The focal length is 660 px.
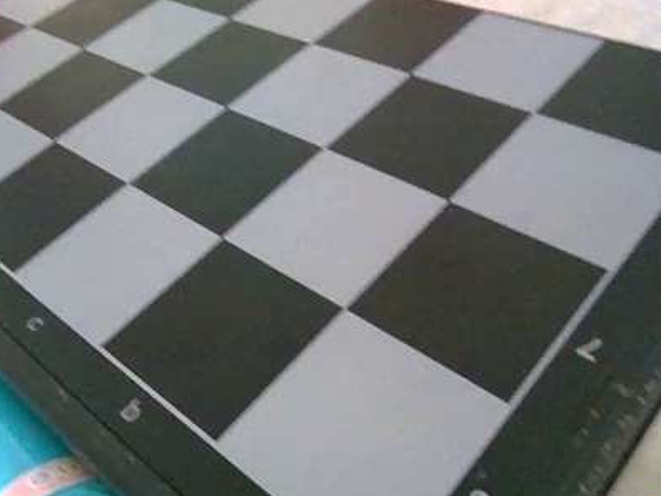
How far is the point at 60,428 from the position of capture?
0.441 ft

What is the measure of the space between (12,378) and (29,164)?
0.079 metres

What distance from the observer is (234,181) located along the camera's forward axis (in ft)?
0.589

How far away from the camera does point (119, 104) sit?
0.703 ft

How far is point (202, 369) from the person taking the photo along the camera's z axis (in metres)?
0.138

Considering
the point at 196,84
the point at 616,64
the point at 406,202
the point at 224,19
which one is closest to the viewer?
the point at 406,202

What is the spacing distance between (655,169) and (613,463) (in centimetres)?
7.6

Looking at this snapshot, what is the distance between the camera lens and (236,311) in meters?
0.148

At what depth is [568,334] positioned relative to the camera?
13.2 cm

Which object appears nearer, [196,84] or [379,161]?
[379,161]

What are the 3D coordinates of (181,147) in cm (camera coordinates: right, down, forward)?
(-4.4, -2.9, 19.3)

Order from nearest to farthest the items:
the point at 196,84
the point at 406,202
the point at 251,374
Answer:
the point at 251,374
the point at 406,202
the point at 196,84

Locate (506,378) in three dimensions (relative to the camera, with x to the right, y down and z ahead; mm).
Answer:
(34, 25, 127)

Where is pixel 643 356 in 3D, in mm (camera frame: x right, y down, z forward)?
(59, 21, 127)

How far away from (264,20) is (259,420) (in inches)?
6.25

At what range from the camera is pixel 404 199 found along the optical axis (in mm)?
165

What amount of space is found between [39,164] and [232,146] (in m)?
0.062

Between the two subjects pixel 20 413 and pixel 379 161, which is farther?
pixel 379 161

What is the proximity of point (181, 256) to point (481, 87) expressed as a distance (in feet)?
0.320

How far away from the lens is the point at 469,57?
0.203 meters

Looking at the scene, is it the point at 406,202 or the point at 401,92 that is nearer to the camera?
the point at 406,202

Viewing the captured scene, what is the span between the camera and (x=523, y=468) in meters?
0.114

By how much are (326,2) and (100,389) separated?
0.163 m
